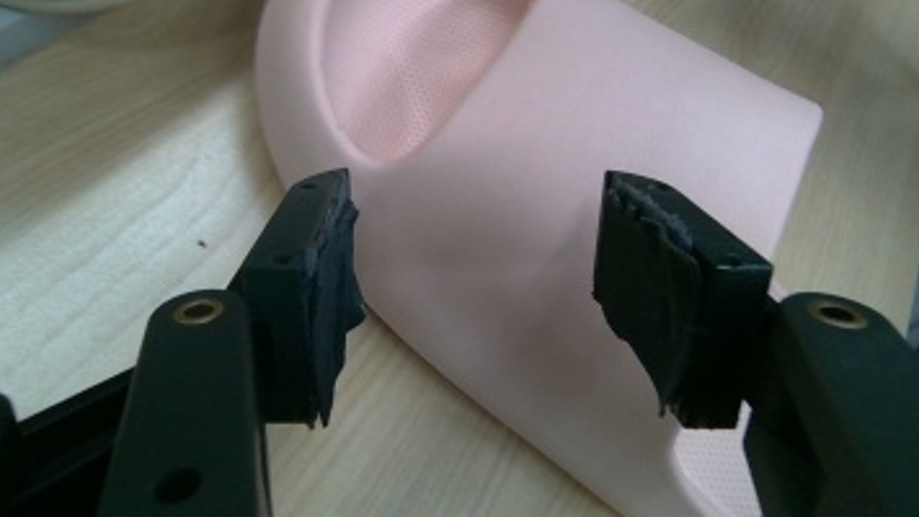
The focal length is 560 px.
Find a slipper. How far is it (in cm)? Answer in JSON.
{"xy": [406, 19], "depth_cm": 16.6}
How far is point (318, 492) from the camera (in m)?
0.13
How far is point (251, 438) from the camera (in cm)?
5.2
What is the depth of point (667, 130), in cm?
12.3
